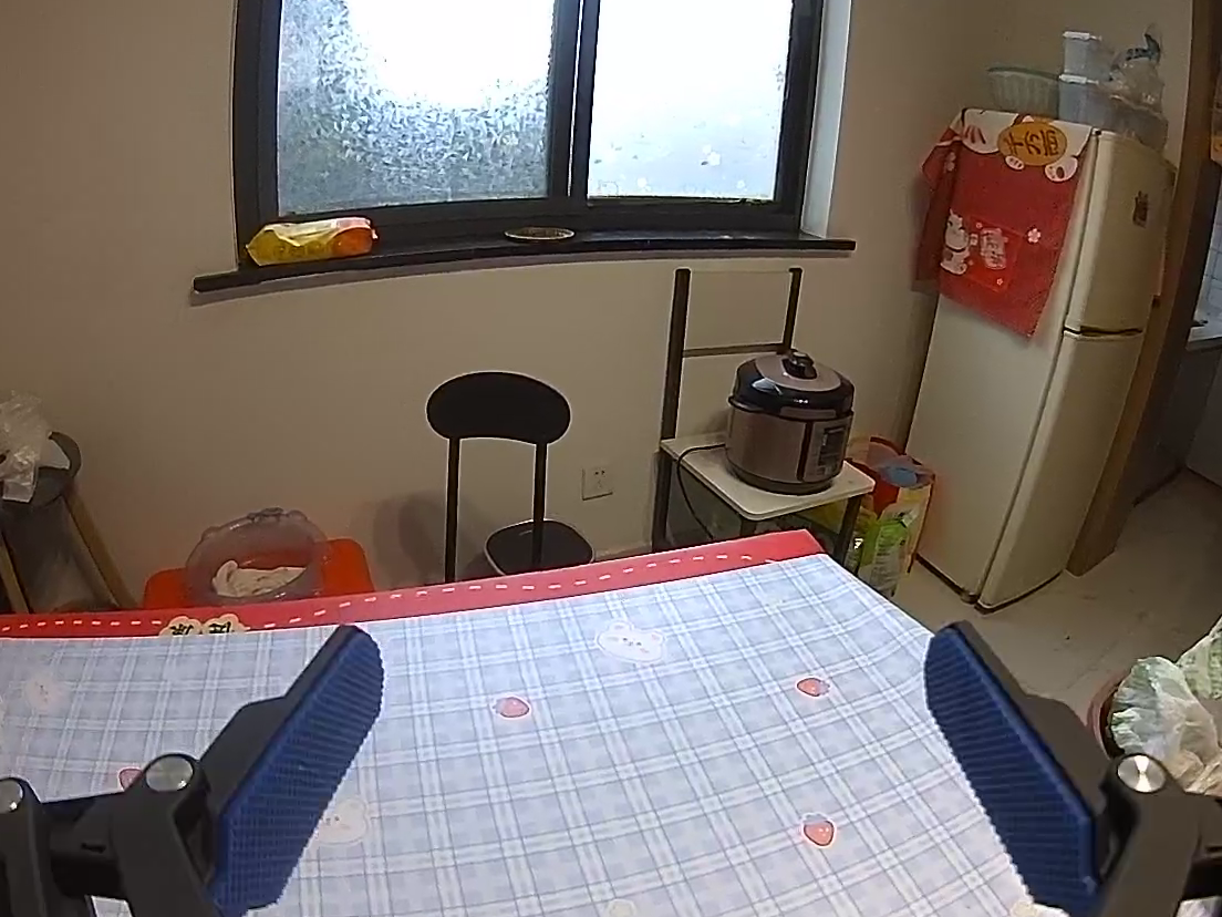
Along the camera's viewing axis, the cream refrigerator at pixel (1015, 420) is 1.59 meters out.
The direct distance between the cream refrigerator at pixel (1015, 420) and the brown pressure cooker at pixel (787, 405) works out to 0.69 meters.
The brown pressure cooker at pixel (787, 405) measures 0.26 meters across.
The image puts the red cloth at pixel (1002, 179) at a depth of 1.49 meters.
